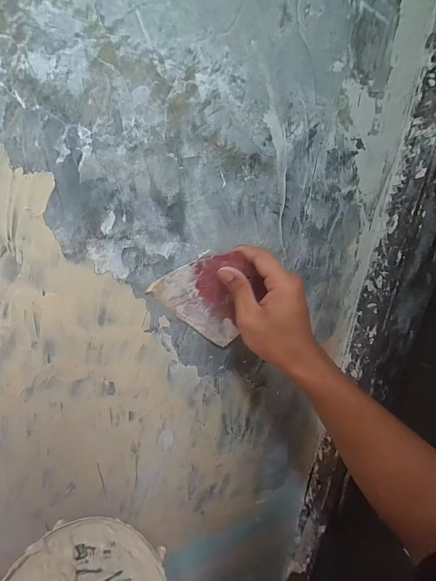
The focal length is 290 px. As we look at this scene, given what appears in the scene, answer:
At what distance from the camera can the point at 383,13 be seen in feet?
1.00

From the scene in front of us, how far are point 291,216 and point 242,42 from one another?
17.4cm

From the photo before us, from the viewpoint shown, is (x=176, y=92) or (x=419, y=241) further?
(x=419, y=241)

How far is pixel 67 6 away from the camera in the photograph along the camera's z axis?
21.7 centimetres

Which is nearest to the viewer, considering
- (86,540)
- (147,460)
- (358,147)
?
(86,540)

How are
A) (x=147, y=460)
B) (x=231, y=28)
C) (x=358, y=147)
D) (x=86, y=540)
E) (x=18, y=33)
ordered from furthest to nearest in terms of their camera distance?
(x=147, y=460)
(x=358, y=147)
(x=86, y=540)
(x=231, y=28)
(x=18, y=33)

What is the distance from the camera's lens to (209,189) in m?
0.31

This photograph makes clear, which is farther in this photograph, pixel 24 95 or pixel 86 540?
pixel 86 540

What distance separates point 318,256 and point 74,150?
301 mm

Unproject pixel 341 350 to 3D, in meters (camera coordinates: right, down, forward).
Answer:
(0.200, 0.098, 0.478)

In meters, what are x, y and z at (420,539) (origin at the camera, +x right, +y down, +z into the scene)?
(0.193, 0.237, 0.280)

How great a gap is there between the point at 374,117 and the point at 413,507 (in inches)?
16.15

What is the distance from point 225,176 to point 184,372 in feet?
0.78

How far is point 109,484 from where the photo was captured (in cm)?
38.8

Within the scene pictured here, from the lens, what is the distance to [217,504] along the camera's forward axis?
19.19 inches

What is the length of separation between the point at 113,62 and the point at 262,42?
140 mm

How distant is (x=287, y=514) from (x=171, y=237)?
23.68 inches

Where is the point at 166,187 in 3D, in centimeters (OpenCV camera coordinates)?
(-5.0, -10.1, 28.9)

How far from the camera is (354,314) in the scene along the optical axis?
0.45m

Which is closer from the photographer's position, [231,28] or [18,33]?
[18,33]

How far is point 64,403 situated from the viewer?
1.070 feet

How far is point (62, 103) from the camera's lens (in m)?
0.23

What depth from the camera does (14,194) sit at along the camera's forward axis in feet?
0.80
